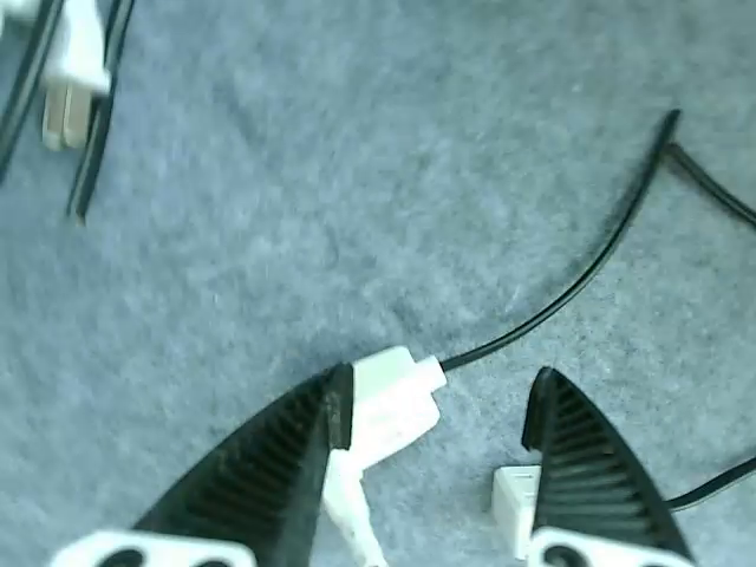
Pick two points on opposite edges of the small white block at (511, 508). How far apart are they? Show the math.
Actual size ≈ 2.7 cm
Opposite edges: (506, 544), (518, 466)
Apparent size = √((518 - 506)² + (544 - 466)²) = 79 px
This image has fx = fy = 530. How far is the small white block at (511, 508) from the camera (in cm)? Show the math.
Depth = focal length × actual size / apparent size = 530 × 2.7 / 79 = 18.1 cm
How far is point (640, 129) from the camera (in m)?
0.19
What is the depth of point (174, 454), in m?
0.19
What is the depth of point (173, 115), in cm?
17.2
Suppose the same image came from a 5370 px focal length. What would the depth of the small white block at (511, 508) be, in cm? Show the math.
Depth = focal length × actual size / apparent size = 5370 × 2.7 / 79 = 183.5 cm
